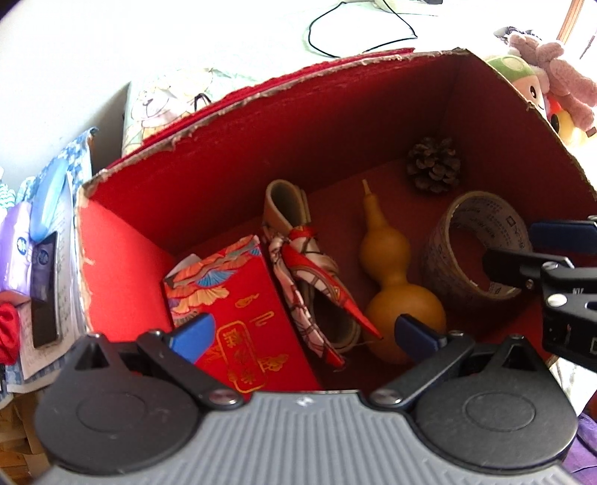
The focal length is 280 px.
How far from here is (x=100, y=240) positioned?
131mm

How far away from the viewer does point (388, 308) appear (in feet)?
0.55

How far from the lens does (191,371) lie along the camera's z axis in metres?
0.07

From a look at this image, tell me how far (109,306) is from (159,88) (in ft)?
1.32

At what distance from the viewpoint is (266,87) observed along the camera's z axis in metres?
0.14

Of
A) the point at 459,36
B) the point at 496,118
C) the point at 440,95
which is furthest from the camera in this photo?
the point at 459,36

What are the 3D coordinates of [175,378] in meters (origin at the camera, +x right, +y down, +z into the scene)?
(-0.036, 0.035, 0.065)

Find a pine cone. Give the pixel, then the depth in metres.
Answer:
(433, 164), 0.216 metres

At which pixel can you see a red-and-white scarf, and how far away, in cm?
[310,269], 17.1 cm

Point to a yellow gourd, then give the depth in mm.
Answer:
(396, 269), 191 mm

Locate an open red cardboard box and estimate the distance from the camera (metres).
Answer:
[261, 149], 0.178 metres

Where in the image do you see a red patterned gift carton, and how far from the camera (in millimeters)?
(243,299), 182 millimeters

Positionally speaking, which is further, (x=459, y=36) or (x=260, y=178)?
(x=459, y=36)

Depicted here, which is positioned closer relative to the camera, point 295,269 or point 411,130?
point 295,269

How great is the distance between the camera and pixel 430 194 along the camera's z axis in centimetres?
24.3

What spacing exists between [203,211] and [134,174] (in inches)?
2.88

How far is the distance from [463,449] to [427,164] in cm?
22.5

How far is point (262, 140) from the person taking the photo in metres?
0.17

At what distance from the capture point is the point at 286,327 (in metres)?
0.17

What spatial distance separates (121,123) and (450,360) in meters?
0.68

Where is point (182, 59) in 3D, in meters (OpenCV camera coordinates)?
(-0.222, -0.347, 0.384)

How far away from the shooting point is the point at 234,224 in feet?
0.80
